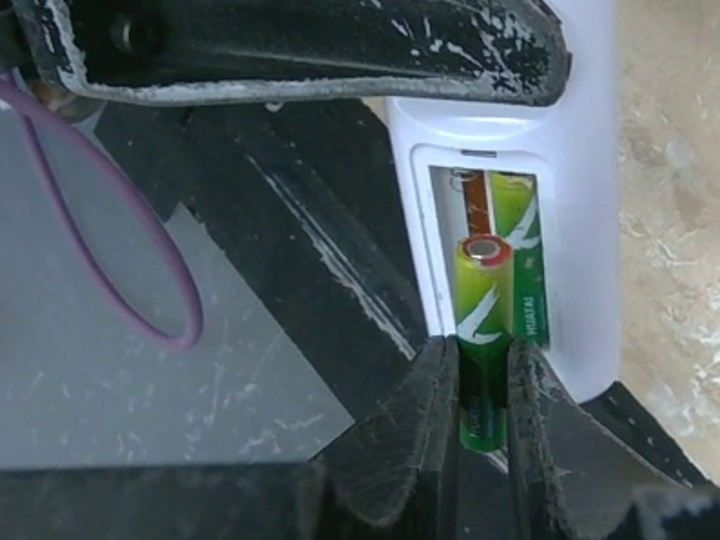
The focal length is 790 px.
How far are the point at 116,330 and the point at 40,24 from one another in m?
0.328

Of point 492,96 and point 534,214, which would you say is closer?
point 492,96

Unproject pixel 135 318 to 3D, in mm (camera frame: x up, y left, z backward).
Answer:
(-23, 111, -427)

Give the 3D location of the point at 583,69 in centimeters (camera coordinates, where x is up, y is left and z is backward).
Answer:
(3.3, -3.7, -12.5)

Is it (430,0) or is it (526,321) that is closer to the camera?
(430,0)

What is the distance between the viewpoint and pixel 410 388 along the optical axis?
0.365ft

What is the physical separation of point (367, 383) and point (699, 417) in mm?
141

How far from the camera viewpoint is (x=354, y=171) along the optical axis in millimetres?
326

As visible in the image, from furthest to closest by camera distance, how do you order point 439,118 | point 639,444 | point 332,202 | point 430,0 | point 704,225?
point 332,202 → point 639,444 → point 704,225 → point 439,118 → point 430,0

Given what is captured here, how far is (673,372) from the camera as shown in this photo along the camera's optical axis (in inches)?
10.17

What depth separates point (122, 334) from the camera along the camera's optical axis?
1.449 ft

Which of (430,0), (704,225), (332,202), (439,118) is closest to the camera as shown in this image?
(430,0)

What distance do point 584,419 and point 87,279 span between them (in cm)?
39.1

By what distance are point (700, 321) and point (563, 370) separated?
10.7 cm

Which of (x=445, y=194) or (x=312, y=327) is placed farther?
(x=312, y=327)

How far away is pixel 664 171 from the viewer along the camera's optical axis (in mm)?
245

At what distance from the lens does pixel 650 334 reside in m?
0.260

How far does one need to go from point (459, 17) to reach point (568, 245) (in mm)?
52

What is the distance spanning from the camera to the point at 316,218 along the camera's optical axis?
13.49 inches

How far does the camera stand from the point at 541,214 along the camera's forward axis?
14.4cm

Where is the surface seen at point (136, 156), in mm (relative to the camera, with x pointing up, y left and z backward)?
(56, 106, -404)

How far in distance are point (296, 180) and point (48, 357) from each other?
0.224m

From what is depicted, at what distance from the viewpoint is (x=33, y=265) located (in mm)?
479
